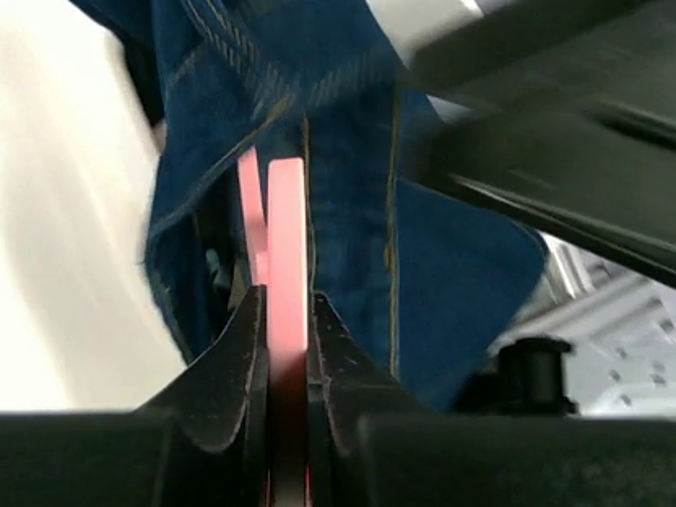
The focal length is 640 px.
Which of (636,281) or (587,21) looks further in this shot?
(636,281)

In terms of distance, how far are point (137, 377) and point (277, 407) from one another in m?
0.462

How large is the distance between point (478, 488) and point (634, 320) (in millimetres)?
818

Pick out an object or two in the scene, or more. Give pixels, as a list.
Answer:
- pink hanger (285, 213)

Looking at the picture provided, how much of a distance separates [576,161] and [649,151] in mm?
12

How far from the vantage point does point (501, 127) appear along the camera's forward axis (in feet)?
0.382

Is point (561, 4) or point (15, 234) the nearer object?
point (561, 4)

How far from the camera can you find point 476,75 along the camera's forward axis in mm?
198

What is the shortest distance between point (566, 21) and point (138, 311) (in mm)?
441

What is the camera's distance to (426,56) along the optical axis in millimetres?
199

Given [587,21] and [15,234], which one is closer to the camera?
[587,21]

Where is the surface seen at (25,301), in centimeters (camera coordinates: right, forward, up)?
(-25.5, 50.3, -3.9)

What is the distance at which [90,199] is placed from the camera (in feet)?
1.803

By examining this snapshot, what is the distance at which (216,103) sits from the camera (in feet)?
0.652

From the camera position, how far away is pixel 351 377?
0.317 ft

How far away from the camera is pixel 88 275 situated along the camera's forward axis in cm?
53.1

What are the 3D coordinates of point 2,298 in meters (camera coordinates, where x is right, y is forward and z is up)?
(-0.271, 0.497, -0.036)

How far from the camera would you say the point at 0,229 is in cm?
51.0
